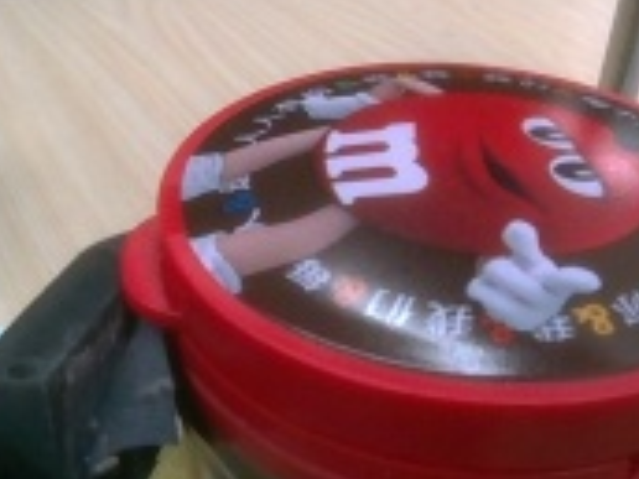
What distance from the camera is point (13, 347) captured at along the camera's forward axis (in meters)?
0.070

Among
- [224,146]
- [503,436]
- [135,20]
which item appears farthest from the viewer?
[135,20]

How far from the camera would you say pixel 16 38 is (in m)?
0.448

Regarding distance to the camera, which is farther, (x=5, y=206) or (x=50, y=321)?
(x=5, y=206)

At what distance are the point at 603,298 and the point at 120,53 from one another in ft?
1.330

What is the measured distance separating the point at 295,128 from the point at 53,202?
273mm

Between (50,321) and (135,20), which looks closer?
(50,321)

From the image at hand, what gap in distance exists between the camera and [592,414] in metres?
0.060

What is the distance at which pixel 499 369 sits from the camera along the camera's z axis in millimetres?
61

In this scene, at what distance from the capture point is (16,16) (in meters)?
0.468

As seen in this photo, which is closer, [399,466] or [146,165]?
[399,466]

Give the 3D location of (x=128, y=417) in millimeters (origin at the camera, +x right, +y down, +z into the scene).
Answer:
(-18, 17, 77)

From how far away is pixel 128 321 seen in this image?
0.081 meters

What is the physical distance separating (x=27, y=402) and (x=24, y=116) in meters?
0.353

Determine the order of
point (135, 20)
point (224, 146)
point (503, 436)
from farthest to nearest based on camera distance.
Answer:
point (135, 20) → point (224, 146) → point (503, 436)

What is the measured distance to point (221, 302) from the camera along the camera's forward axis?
0.223ft

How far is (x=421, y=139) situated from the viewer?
3.49 inches

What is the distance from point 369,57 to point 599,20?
6.02 inches

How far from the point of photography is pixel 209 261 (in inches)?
2.85

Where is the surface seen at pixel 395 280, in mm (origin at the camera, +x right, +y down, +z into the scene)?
(7, 4, 70)

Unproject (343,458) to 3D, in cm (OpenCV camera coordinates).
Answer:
(0.2, 1.7, 6.4)
